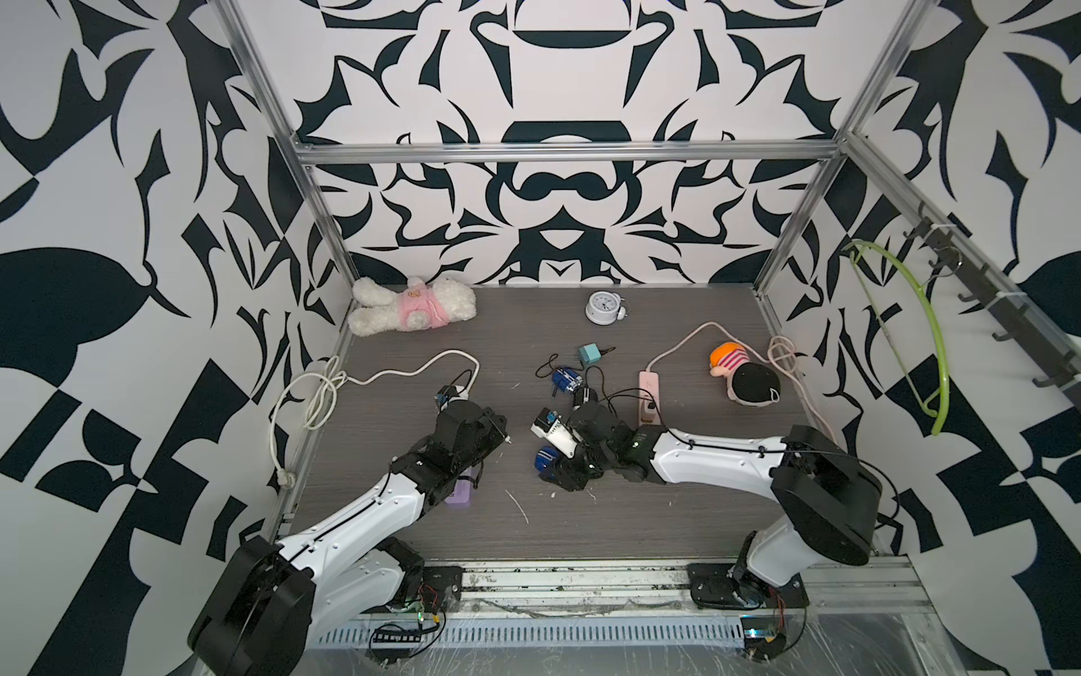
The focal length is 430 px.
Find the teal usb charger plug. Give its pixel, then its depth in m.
(590, 352), 1.043 m
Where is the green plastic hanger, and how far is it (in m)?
(853, 258), 0.887 m
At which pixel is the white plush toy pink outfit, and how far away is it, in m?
(378, 310), 1.033 m
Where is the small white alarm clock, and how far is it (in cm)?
(602, 307), 112.6 cm
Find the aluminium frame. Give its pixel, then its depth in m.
(869, 599), 0.744 m
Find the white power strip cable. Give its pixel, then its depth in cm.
(284, 477), 88.9 cm
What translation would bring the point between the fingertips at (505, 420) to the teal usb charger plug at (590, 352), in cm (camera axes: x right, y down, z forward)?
19.3, -12.6, 18.5
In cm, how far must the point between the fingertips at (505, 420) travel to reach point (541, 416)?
12.6
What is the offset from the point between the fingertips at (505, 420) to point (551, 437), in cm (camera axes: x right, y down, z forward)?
9.1, 1.1, -9.2
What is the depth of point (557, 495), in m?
0.862
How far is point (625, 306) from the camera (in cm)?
114.3
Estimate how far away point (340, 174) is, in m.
0.989
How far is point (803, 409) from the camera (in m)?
0.992
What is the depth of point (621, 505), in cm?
85.3
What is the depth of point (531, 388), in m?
1.023
